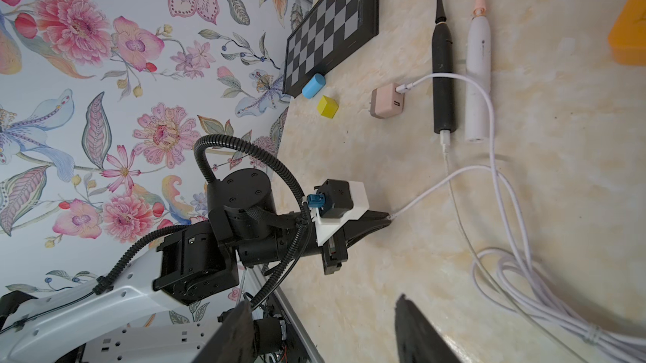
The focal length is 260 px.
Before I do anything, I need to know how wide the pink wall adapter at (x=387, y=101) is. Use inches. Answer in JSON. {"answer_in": 2.0}
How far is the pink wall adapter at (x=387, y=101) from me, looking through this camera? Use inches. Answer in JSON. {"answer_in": 14.9}
